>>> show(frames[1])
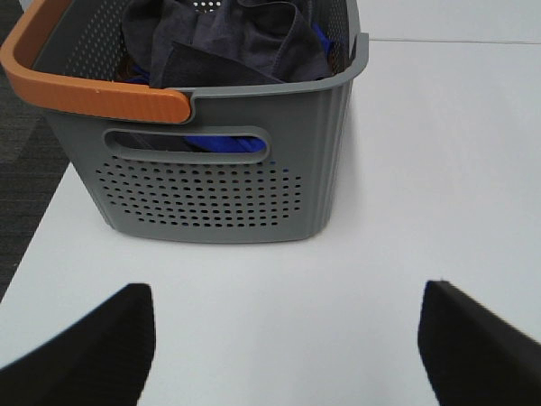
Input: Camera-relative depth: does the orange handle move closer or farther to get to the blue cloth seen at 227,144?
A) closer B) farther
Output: B
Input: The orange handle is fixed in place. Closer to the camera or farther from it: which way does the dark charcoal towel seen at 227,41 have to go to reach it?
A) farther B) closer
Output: B
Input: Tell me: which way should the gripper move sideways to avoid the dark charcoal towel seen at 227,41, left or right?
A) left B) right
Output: B
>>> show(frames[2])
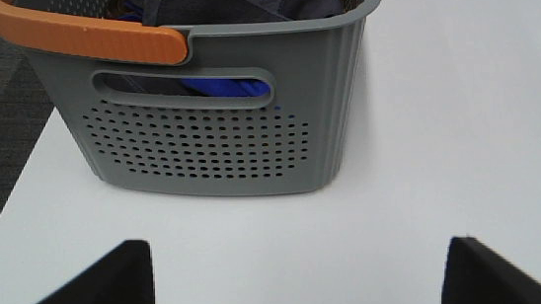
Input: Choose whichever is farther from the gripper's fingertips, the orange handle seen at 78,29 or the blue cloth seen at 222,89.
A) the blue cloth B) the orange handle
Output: A
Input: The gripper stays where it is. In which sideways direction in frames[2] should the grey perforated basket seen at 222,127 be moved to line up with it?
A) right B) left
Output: A
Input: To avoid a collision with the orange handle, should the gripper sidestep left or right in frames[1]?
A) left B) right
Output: B
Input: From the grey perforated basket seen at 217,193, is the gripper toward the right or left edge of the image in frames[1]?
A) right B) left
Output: A
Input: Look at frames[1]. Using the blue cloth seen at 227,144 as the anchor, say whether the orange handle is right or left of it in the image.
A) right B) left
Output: B
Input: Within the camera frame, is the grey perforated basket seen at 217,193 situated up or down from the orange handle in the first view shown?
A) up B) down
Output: B
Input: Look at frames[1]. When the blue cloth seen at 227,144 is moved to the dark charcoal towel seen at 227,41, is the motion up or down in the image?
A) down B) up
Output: B
